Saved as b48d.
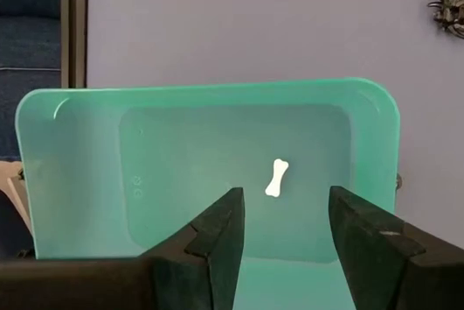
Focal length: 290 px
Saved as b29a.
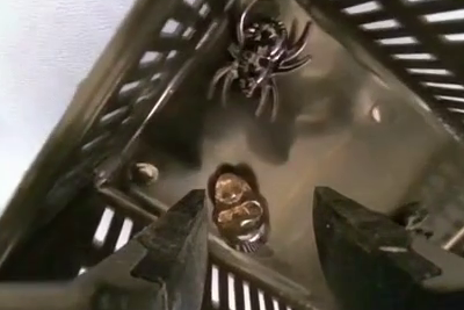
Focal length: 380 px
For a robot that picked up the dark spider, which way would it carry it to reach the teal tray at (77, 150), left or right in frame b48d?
left
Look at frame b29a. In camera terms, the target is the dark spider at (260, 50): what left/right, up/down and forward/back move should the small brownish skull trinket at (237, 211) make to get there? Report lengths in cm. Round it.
right 1, then up 5, then back 2
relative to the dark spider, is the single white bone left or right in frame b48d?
left
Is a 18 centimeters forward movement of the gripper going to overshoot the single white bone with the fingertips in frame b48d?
yes
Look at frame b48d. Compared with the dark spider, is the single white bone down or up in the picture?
down
